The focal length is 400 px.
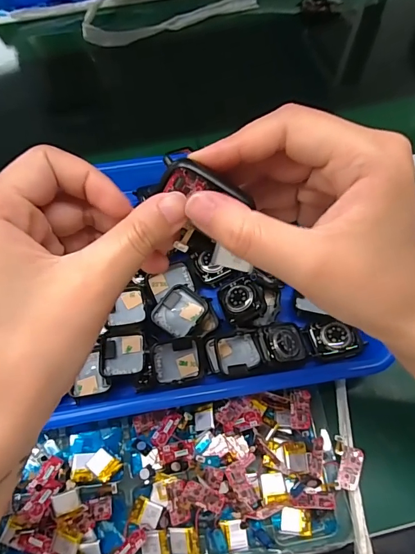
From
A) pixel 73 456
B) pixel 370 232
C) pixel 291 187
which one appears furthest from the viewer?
pixel 73 456

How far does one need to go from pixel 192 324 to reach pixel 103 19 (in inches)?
21.10

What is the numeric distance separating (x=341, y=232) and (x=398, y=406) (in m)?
0.226

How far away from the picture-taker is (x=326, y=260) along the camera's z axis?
0.516ft

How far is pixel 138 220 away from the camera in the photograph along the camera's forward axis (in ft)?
0.519

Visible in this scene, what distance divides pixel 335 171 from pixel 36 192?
116mm

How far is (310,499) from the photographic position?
27.3 cm

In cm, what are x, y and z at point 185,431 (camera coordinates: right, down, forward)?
(-1.7, 11.9, 30.3)

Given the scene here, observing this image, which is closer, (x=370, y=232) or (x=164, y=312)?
(x=370, y=232)

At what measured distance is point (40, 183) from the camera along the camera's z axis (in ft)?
0.511

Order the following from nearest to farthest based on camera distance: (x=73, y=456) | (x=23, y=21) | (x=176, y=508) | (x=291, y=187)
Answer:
(x=291, y=187), (x=176, y=508), (x=73, y=456), (x=23, y=21)

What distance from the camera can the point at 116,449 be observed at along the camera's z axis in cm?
30.4

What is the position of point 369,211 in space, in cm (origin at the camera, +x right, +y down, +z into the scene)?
(6.2, -2.5, 15.7)

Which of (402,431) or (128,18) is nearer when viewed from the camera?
(402,431)

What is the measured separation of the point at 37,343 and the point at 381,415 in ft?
0.946

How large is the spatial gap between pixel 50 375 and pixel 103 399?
6.91 inches

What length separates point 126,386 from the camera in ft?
1.016

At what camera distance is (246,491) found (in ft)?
0.917

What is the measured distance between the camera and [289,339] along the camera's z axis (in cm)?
31.5

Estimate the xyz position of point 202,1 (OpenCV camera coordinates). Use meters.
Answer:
(-0.009, -0.429, 0.648)

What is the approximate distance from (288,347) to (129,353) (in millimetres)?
126

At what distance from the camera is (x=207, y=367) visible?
1.044 feet

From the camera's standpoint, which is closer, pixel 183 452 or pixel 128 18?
pixel 183 452
